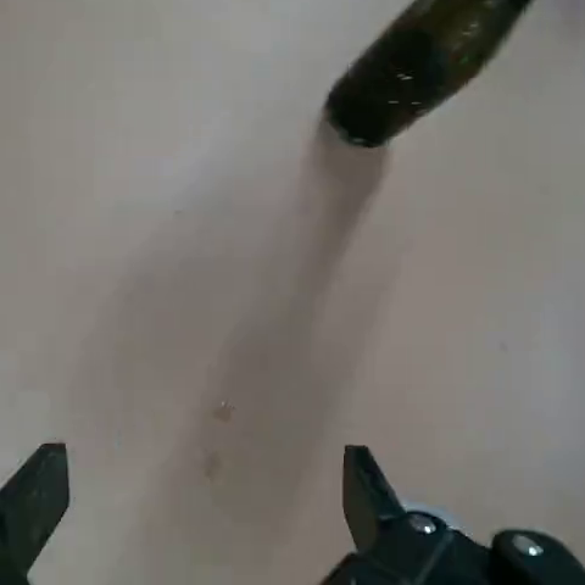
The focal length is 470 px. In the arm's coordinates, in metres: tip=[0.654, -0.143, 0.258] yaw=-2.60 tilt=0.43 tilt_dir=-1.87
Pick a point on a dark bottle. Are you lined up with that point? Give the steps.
Dark bottle: at (413, 68)
Where the gripper would land: (131, 403)
Offset right in the picture ≈ 0.218 m
Offset up in the picture ≈ 0.282 m
Picture right, in the arm's axes = (cos(yaw), sin(yaw)) = (cos(-2.60), sin(-2.60)) = (-0.857, -0.516)
Picture up, in the arm's axes = (-sin(yaw), cos(yaw)) = (0.516, -0.857)
Move = offset right × picture right + offset up × picture up = 0.218 × (-0.857, -0.516) + 0.282 × (0.516, -0.857) = (-0.041, -0.354) m
Target = tip + move = (0.654, -0.143) + (-0.041, -0.354) = (0.613, -0.497) m
Distance to move = √((-0.041)² + (-0.354)²) = 0.356 m
Lined up (within 0.02 m)? 0.356 ≥ 0.02, so no
